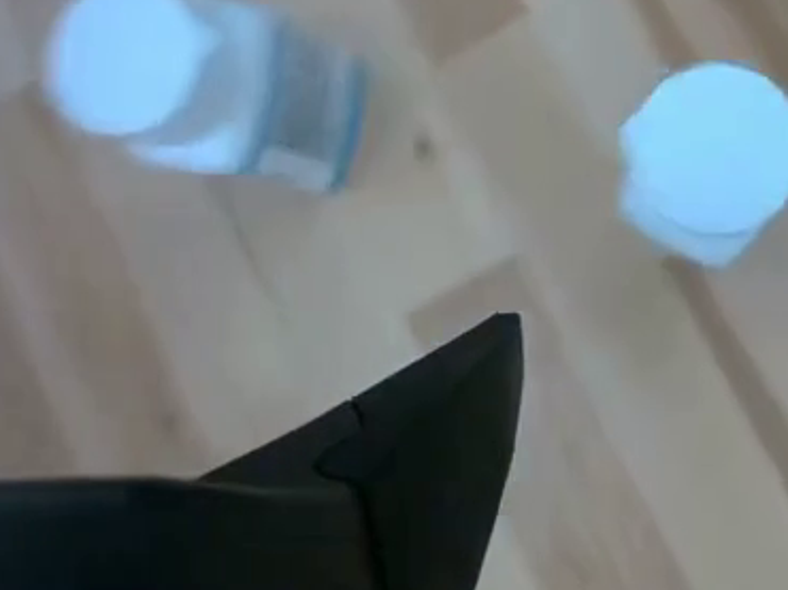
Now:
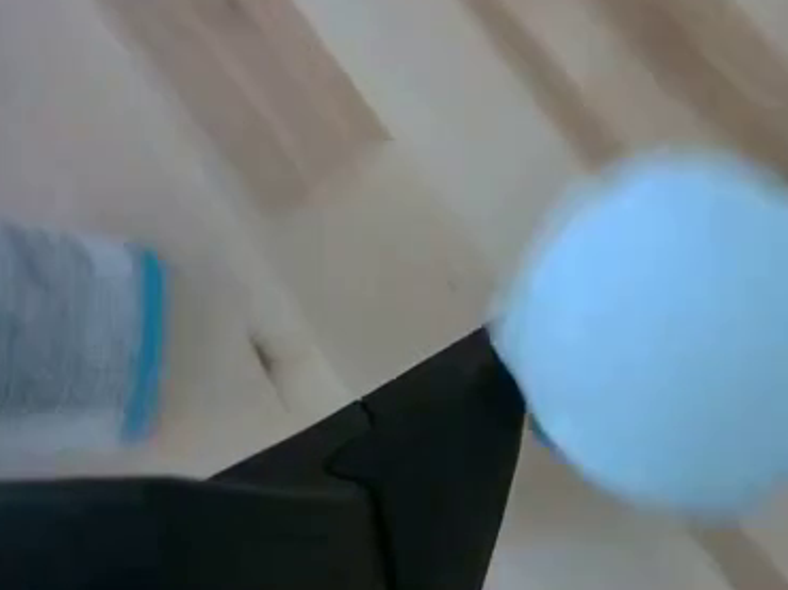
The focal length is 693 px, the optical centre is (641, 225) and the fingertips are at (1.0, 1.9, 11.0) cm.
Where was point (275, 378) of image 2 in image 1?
[431, 165]
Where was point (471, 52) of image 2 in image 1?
out of view
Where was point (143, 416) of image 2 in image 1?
[344, 175]
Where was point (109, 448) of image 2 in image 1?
[320, 191]
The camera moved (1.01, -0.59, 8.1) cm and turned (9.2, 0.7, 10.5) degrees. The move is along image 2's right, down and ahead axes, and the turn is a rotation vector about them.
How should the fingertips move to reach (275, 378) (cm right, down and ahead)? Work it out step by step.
In image 1: (431, 165)
Lens distortion: small
Corrected for the turn = (431, 165) rotated by (-9.2, -0.7, -10.5) degrees = (424, 316)
Parallax in x = 424 − 275 = 149 px
Pixels from centre = 424 − 641 = -217 px
Depth = (focal length × move right − pixels from centre × move ahead) / parallax = (693 × 1.01 − (-217) × 8.1) / 149 = (699.93 − (-1757.7)) / 149 = 2457.63 / 149 = 16.5 cm
Right of the camera = (x − centre x) × depth / focal length = (275 − 641) × 16.5 / 693 = -8.7 cm
Down from the camera = (y − centre y) × depth / focal length = (378 − 225) × 16.5 / 693 = 3.6 cm
From the fingertips = (right, down, depth) − fingertips = (-8.7, 3.6, 16.5) − (1.0, 1.9, 11.0) = (-9.7, 1.7, 5.5) cm
If I closed now, would that point be between the fingertips? no
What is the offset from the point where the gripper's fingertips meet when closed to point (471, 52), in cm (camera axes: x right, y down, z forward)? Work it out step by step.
In image 1: out of view, so can't triangulate
Depth ≈ 18.2 cm
Right of the camera = (x − centre x) × depth / focal length = (471 − 641) × 18.2 / 693 = -4.5 cm
Down from the camera = (y − centre y) × depth / focal length = (52 − 225) × 18.2 / 693 = -4.5 cm
From the fingertips = (right, down, depth) − fingertips = (-4.5, -4.5, 18.2) − (1.0, 1.9, 11.0) = (-5.5, -6.4, 7.2) cm
If I closed now, would that point be between the fingertips? no
